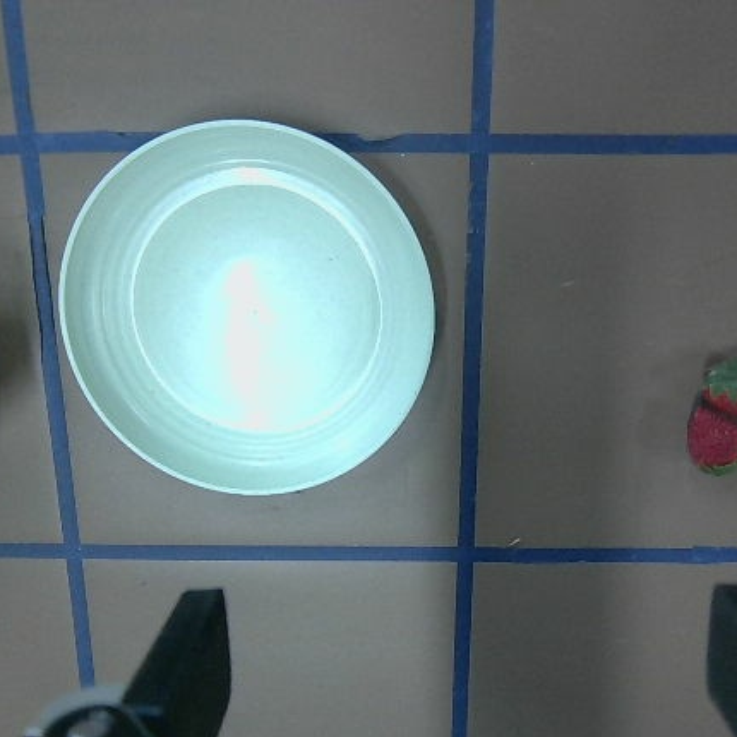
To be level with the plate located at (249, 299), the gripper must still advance 11 in.
